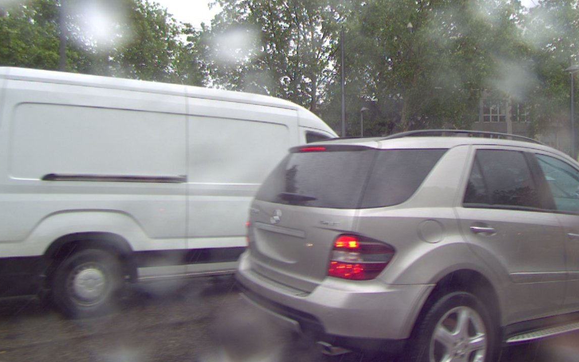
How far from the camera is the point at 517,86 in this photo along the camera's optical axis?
47687 mm

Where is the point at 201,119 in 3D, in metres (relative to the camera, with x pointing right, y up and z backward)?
(-1.02, 0.68, -5.73)

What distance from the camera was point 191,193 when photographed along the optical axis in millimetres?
5622

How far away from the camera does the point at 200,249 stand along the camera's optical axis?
224 inches

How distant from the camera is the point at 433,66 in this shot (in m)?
34.8

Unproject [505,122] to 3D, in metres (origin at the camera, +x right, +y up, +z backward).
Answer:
(27.80, 7.27, -62.82)

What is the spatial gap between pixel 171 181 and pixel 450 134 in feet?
173

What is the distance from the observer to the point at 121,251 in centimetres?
527

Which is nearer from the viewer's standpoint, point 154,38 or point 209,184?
point 154,38

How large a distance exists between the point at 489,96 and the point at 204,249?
56946mm

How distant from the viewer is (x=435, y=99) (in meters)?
37.6

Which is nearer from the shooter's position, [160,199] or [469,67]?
[160,199]

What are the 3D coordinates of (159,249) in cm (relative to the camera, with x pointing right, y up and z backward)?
(-141, -72, -546)

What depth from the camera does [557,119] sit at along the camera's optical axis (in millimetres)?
51538

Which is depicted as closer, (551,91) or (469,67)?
(469,67)

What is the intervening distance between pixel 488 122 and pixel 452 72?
108 ft

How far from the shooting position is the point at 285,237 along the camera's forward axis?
3537 millimetres

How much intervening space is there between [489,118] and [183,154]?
63722 millimetres

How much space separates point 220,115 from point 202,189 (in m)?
0.85

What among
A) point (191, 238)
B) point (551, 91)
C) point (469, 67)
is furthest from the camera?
point (551, 91)

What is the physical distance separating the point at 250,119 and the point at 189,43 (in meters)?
1.11

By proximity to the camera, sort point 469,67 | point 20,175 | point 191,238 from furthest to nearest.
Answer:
1. point 469,67
2. point 191,238
3. point 20,175

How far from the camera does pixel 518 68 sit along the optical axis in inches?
1880
